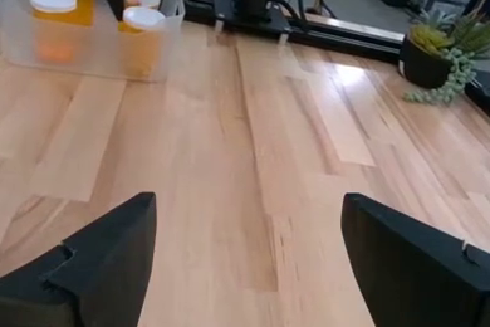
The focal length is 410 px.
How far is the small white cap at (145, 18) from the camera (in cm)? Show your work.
Physical size ≈ 4.4 cm
Edges: (123, 18), (165, 18)
Size in the image = 165 − 123 = 42 px
Distance = focal length × physical size ÷ size in the image = 410 × 4.4 ÷ 42 = 43.0 cm
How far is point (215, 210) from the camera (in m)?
0.328
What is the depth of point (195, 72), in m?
0.510
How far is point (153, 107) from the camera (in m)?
0.427
